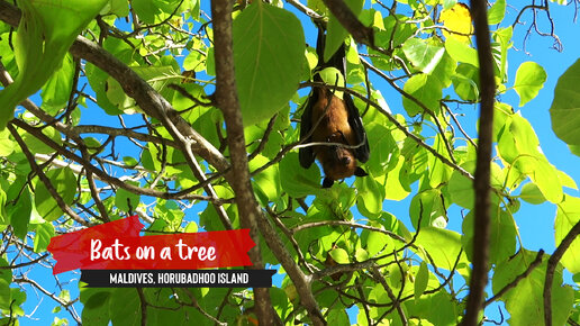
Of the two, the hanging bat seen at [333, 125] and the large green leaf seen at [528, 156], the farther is the hanging bat.
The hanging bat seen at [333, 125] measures 0.12 meters across.
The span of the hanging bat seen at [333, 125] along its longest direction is 0.31 meters.
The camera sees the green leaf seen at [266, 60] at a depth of 0.94 meters.
